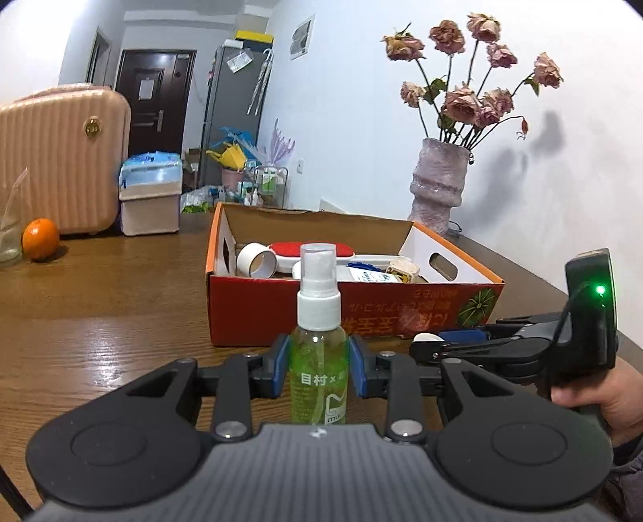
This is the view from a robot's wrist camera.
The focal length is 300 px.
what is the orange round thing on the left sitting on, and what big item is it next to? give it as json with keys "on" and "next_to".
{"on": "wooden table", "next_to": "suitcase"}
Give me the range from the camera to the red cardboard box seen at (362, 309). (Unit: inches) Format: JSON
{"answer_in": 10.2}
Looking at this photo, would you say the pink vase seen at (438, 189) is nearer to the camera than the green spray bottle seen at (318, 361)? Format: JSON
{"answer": false}
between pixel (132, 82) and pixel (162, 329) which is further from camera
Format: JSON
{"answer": "pixel (132, 82)"}
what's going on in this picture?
a black gripper is reaching around a small bottle of green liquid on a wooden table, with an open box of odds and ends, a vase of dried-looking flowers and a suitcase behind it.
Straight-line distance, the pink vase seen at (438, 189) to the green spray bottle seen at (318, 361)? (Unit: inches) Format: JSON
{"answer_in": 24.6}
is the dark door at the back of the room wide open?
no, it's closed.
